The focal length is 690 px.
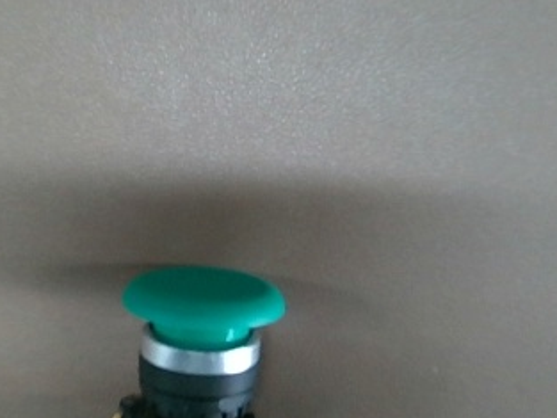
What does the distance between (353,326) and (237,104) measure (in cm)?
6.6

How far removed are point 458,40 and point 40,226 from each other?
11.7cm

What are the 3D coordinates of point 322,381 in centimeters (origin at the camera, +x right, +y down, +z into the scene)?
(1.2, 4.7, 18.5)

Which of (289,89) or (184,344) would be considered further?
(289,89)

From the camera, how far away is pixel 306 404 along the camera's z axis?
0.185 metres

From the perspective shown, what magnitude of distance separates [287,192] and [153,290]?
1.74 inches

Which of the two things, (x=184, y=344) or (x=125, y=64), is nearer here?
(x=184, y=344)

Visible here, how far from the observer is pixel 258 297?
6.35 inches

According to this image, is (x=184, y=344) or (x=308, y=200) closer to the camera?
(x=184, y=344)

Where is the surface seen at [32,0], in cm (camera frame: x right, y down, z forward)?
(-6.2, -5.3, 17.3)

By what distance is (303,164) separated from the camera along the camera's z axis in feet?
0.589

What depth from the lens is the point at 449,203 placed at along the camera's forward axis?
0.597 ft

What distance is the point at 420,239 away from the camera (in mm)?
182

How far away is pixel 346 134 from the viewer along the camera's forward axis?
179 millimetres

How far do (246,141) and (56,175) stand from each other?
5.1 cm

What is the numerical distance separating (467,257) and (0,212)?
12.3 centimetres

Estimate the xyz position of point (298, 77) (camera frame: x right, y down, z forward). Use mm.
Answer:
(5, -33, 178)

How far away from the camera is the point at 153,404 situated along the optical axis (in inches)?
6.29

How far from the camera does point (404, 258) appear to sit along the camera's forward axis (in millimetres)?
183

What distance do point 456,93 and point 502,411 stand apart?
85 millimetres

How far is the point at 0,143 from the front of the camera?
17.6cm
